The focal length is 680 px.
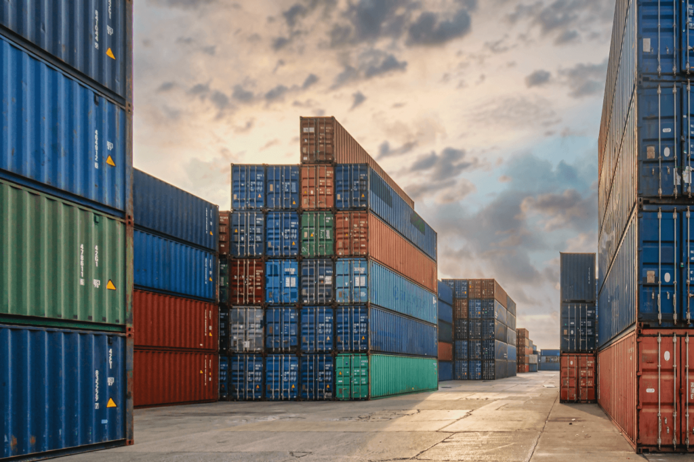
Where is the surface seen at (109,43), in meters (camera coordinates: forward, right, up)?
(16.94, -5.88, 4.66)

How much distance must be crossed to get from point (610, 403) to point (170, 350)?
18662 millimetres

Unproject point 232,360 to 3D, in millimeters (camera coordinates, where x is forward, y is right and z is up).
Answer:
(36000, -6008, -6793)

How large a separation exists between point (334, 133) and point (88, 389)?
23551 mm

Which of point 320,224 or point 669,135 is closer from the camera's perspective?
point 669,135

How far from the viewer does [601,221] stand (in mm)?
31406

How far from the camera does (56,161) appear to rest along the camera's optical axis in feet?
48.5

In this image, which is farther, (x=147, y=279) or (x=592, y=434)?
(x=147, y=279)

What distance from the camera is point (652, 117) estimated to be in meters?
16.5

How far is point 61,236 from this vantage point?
14859 millimetres

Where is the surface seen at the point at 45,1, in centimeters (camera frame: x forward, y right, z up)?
(1455, -640, 488)

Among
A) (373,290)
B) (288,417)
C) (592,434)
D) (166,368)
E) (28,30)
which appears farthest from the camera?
(373,290)

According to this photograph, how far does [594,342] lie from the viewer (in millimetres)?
36000

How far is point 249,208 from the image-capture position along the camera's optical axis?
36.5 metres

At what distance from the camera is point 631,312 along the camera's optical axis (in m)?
17.0

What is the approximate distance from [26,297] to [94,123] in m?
4.60

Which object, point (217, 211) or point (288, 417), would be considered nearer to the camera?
point (288, 417)

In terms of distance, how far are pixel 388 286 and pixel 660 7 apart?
990 inches

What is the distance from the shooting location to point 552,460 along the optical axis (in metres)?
14.6

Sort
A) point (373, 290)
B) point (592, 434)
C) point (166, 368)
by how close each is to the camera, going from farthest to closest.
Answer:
point (373, 290) > point (166, 368) > point (592, 434)

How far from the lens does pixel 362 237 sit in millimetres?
35781

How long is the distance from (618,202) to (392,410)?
13.2 meters

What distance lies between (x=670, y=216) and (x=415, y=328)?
31.1 meters
